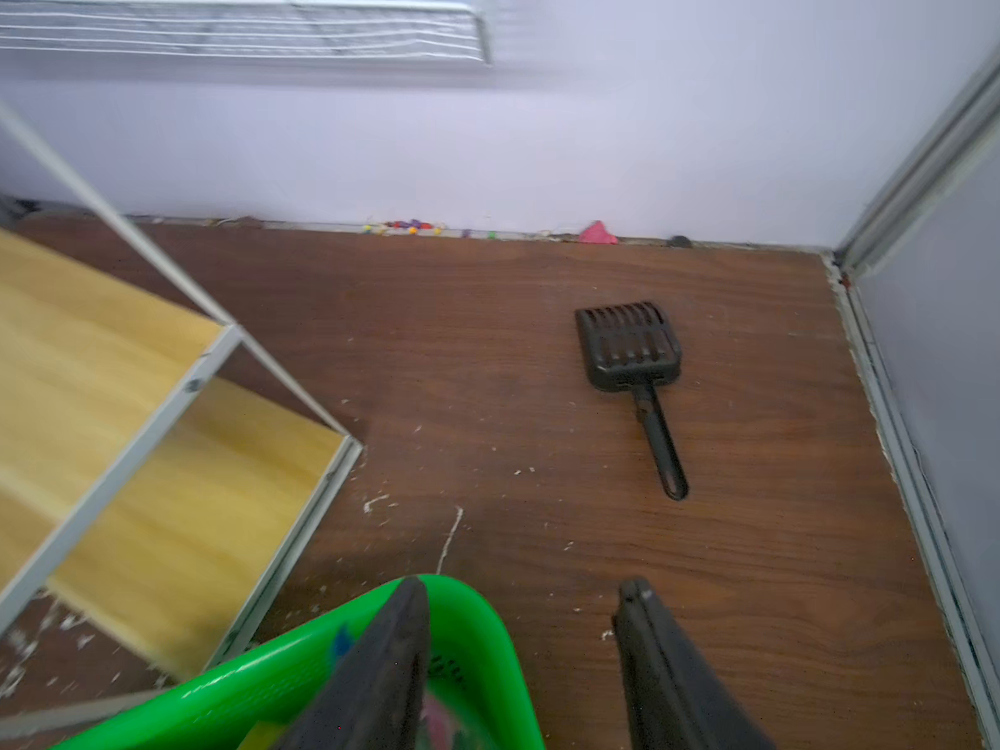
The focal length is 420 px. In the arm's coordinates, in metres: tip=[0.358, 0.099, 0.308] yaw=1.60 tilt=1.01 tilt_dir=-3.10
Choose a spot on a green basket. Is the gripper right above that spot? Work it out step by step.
Green basket: at (305, 660)
Going straight down, the gripper lands at: (525, 629)
Gap right in the picture ≈ -0.145 m
Gap up in the picture ≈ -0.020 m
Picture right, in the arm's axes = (cos(yaw), sin(yaw)) = (cos(1.60), sin(1.60)) = (-0.029, 1.000)
Picture up, in the arm's axes = (-sin(yaw), cos(yaw)) = (-1.000, -0.029)
Move = gap right × picture right + gap up × picture up = -0.145 × (-0.029, 1.000) + (-0.020) × (-1.000, -0.029) = (0.024, -0.144) m
New position = tip + move = (0.358, 0.099) + (0.024, -0.144) = (0.382, -0.045) m
Length of the move = √(0.024² + (-0.144)²) = 0.146 m
Lined up (within 0.02 m)? 0.146 ≥ 0.02, so no
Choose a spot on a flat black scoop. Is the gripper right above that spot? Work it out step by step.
Flat black scoop: at (629, 347)
Going straight down, the gripper lands at: (525, 629)
Gap right in the picture ≈ 0.108 m
Gap up in the picture ≈ 0.239 m
Picture right, in the arm's axes = (cos(yaw), sin(yaw)) = (cos(1.60), sin(1.60)) = (-0.029, 1.000)
Picture up, in the arm's axes = (-sin(yaw), cos(yaw)) = (-1.000, -0.029)
Move = gap right × picture right + gap up × picture up = 0.108 × (-0.029, 1.000) + 0.239 × (-1.000, -0.029) = (-0.242, 0.101) m
New position = tip + move = (0.358, 0.099) + (-0.242, 0.101) = (0.116, 0.200) m
Length of the move = √((-0.242)² + 0.101²) = 0.262 m
Lined up (within 0.02 m)? 0.262 ≥ 0.02, so no
